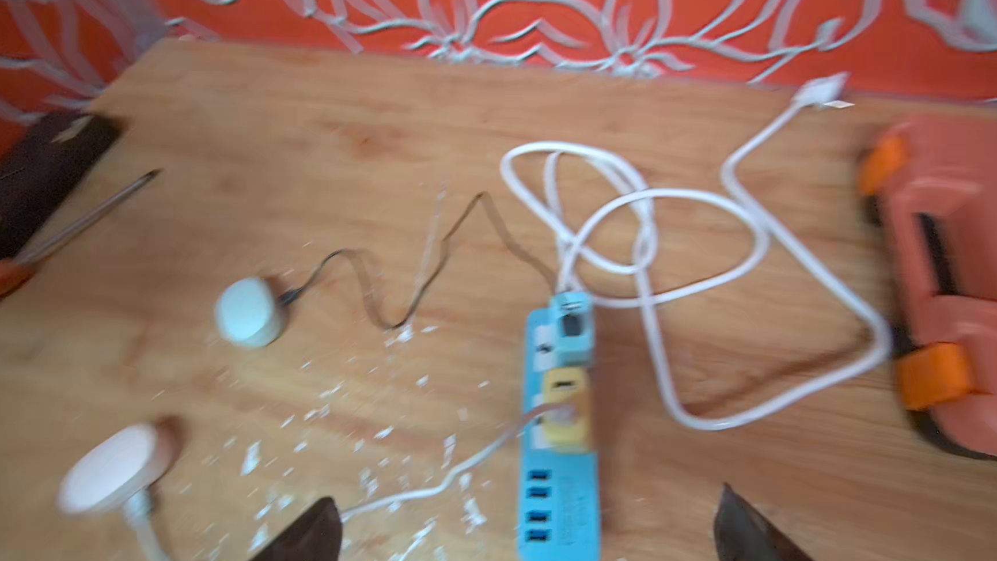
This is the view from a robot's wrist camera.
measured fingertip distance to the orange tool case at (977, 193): 41.4 cm
